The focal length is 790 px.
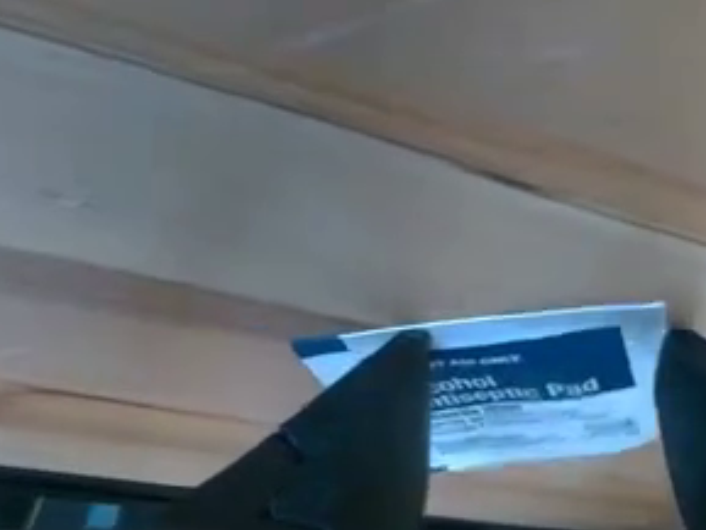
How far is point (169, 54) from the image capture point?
3.00 inches

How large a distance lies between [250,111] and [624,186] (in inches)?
1.61

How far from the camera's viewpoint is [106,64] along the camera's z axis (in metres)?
0.079

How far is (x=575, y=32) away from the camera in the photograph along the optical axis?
67 mm

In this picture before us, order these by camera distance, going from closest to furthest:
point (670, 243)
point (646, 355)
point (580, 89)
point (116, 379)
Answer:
point (580, 89)
point (670, 243)
point (646, 355)
point (116, 379)

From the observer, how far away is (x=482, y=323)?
114mm

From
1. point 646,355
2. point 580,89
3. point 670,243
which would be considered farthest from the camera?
point 646,355

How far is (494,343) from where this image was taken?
11.7 cm

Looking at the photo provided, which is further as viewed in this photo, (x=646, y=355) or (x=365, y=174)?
(x=646, y=355)

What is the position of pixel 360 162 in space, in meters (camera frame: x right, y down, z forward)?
(0.001, -0.011, 0.087)

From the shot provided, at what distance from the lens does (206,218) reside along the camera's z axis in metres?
0.100

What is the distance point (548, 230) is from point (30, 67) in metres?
0.058

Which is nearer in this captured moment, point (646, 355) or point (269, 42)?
point (269, 42)

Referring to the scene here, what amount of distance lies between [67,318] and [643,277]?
0.285 ft

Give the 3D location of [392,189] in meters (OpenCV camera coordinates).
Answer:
(0.005, -0.009, 0.090)

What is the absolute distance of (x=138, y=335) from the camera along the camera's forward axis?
0.436 feet

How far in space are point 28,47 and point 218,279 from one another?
0.143 ft

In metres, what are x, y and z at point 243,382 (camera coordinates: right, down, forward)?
(-0.019, 0.020, 0.146)

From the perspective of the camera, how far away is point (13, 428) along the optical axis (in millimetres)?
184

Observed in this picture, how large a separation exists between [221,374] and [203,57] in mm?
78

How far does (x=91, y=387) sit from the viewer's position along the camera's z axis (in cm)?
15.6

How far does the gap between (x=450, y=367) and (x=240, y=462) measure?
0.184 feet

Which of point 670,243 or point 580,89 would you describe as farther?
point 670,243
